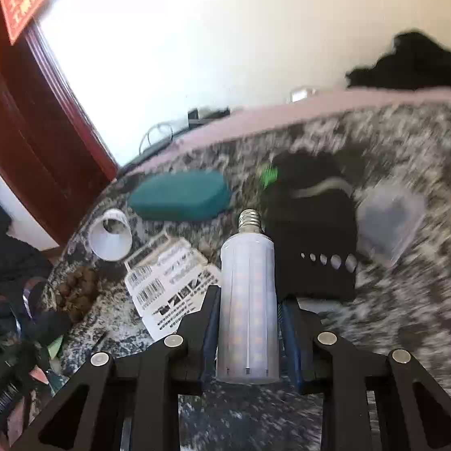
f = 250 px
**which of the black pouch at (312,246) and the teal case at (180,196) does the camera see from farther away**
The teal case, by depth.

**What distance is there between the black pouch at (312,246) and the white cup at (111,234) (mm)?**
~283 mm

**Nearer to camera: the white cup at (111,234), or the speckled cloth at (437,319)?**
The nearer one is the speckled cloth.

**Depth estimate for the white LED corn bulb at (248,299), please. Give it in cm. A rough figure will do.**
Around 10 cm.

